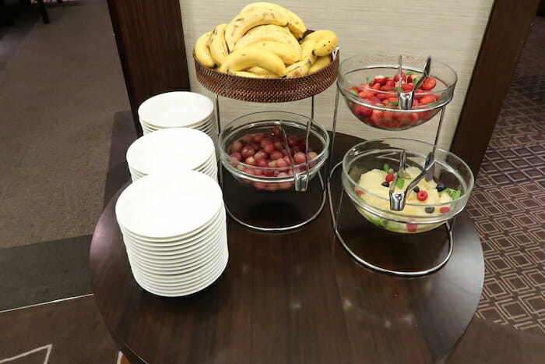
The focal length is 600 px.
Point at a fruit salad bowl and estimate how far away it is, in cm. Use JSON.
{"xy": [421, 199], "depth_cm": 104.0}
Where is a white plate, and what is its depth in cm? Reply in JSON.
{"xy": [169, 203], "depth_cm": 102.6}
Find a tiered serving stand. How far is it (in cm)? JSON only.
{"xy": [438, 166], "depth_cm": 116.5}
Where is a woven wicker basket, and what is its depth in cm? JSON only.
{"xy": [266, 85], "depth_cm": 106.6}
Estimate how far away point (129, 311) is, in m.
1.001
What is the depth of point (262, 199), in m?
1.241
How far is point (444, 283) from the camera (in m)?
1.056
